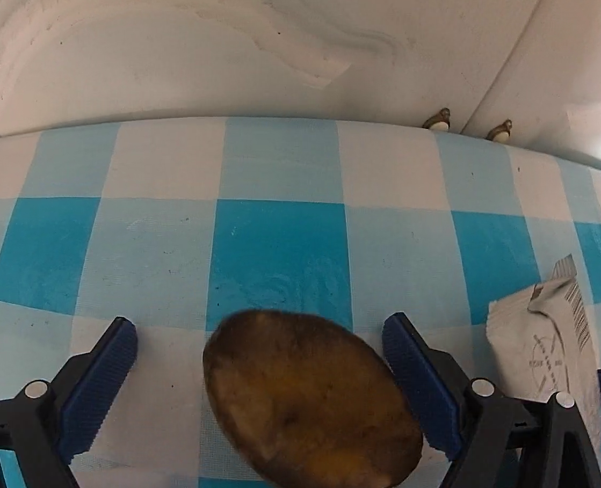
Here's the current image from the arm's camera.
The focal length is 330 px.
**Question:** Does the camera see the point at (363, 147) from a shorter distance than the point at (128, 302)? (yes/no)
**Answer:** No

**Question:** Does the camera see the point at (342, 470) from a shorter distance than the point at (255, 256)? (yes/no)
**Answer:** Yes

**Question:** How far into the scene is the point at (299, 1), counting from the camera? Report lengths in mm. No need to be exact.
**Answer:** 105mm

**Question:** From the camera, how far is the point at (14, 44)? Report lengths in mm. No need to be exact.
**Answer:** 88mm

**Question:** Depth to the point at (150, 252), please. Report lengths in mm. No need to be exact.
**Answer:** 124mm

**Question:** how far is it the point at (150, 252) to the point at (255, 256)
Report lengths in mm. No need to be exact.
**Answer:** 43mm

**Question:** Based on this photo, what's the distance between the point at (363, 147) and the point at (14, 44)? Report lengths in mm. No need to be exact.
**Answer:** 184mm

